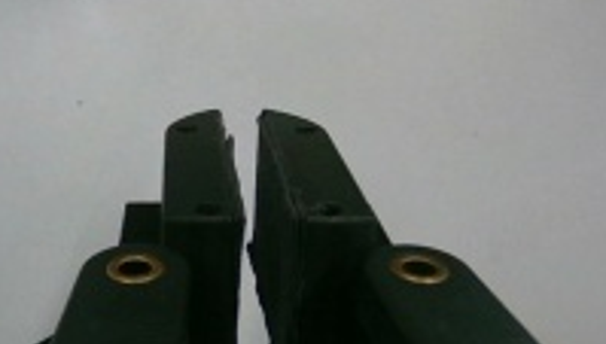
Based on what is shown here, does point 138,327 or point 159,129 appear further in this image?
point 159,129

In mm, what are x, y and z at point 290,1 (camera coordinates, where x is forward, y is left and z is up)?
(194, 4, 49)

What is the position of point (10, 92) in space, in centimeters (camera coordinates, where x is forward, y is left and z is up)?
(15.6, 7.2, 2.0)

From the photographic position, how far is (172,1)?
7.29 inches

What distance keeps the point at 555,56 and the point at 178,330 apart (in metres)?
0.17

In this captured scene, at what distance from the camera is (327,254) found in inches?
3.23

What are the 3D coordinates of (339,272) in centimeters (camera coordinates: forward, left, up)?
(8.3, -0.4, -1.2)

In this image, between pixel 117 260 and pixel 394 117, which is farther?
pixel 394 117

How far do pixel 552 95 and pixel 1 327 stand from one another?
0.501ft

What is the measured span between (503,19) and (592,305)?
8.9cm

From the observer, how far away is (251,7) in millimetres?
190

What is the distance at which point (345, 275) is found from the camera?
0.273 ft

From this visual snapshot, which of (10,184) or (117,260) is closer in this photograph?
(117,260)

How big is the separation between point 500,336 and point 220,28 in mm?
134

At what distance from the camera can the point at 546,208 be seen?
170 millimetres

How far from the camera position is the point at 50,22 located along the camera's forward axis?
0.17 metres

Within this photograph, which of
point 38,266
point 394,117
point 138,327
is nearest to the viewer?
point 138,327

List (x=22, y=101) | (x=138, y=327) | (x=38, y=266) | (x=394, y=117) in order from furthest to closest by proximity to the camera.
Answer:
(x=394, y=117) → (x=22, y=101) → (x=38, y=266) → (x=138, y=327)

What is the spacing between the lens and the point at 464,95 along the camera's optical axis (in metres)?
0.19

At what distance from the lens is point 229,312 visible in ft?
0.27

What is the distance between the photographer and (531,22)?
20.8cm

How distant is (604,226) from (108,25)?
0.442ft
